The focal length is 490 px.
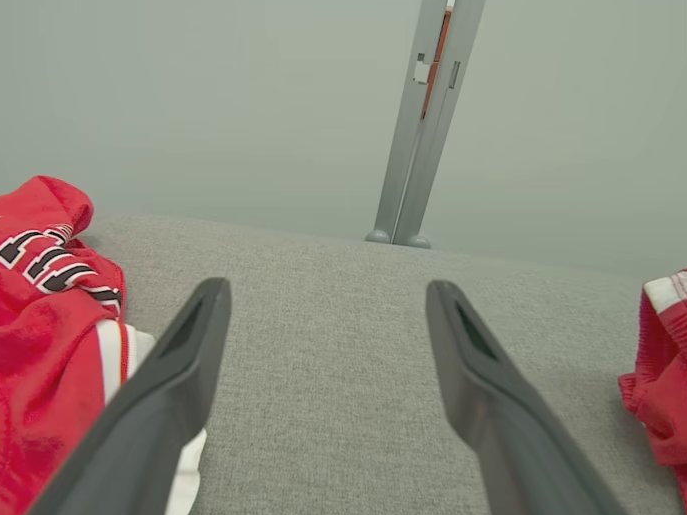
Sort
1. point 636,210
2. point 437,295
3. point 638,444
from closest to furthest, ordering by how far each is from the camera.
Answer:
point 437,295, point 638,444, point 636,210

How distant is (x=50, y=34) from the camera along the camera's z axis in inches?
24.52

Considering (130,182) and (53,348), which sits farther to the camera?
(130,182)

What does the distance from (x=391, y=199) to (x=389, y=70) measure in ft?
0.61

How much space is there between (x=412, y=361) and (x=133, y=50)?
0.58m

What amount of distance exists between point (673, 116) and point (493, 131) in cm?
25.4

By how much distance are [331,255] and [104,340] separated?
243 millimetres

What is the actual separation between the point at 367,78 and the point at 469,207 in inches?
9.91

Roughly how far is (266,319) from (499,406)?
25.5 cm

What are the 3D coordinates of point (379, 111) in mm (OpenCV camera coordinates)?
(50, -204, 698)

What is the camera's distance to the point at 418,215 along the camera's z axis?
2.551ft

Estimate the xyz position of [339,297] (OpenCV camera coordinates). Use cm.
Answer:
(-0.3, 3.0, 35.7)

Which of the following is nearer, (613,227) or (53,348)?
(53,348)

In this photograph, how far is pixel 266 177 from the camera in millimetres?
735

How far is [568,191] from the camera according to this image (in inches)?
30.13

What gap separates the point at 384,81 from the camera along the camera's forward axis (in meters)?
0.68

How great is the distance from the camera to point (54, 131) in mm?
684

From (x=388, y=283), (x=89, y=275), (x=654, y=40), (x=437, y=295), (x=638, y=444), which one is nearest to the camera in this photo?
(x=437, y=295)

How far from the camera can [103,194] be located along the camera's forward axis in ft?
2.40

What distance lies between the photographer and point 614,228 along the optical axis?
2.620 ft

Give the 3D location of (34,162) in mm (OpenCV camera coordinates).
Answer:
(-462, -143, 703)

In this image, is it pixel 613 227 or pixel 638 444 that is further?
pixel 613 227

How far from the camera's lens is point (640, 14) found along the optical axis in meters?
0.65
